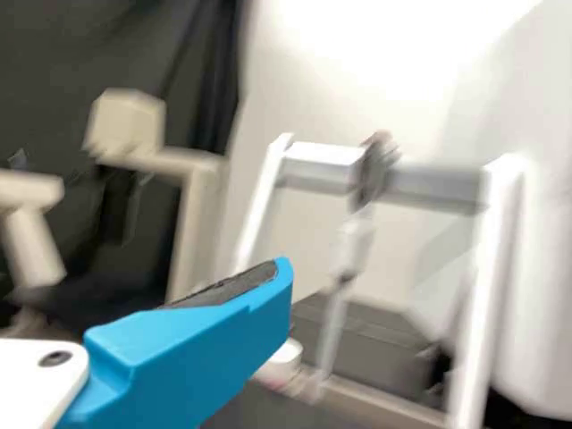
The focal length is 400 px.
sensor-to-spot at pixel (180, 257) distance	486 mm
the spot at pixel (250, 254) depth value	528 mm
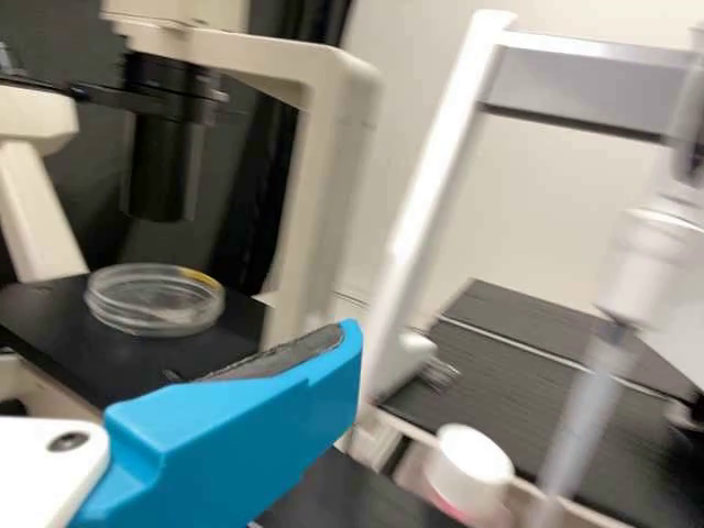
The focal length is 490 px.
sensor-to-spot at pixel (658, 56) distance	284 mm
the spot at pixel (325, 284) depth value	320 mm
